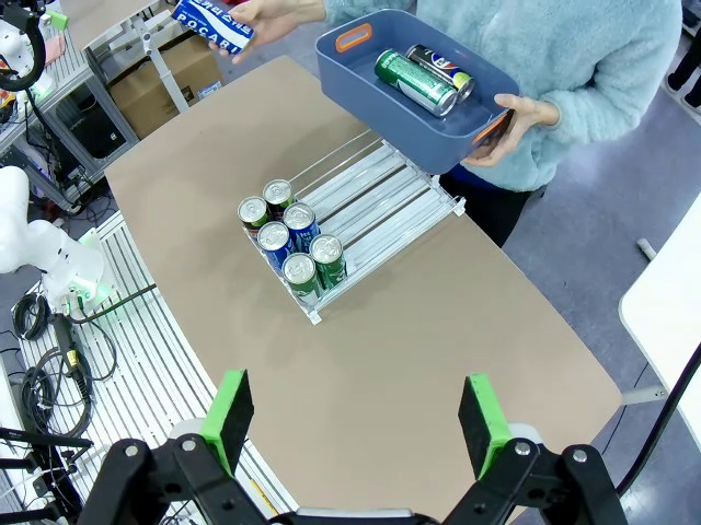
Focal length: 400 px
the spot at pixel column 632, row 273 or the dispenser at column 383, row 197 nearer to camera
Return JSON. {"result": "dispenser at column 383, row 197"}
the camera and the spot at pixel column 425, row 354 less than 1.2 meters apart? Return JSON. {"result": true}
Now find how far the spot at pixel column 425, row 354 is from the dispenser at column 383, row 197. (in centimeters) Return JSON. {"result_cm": 32.7}
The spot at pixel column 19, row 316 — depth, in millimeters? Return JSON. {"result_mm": 871}
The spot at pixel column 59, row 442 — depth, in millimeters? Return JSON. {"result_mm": 610}
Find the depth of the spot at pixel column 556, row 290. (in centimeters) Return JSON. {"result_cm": 164.4}
